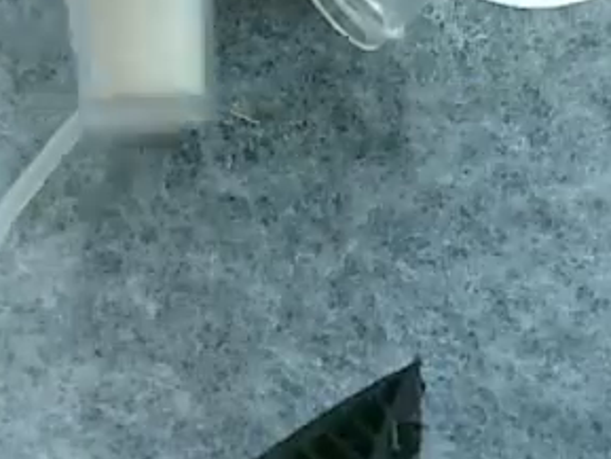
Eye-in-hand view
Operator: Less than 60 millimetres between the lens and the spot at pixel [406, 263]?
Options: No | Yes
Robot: No
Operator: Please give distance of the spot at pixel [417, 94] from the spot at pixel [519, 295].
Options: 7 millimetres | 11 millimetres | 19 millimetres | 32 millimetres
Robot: 32 millimetres
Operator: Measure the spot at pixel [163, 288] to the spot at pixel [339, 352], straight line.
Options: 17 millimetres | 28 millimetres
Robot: 28 millimetres
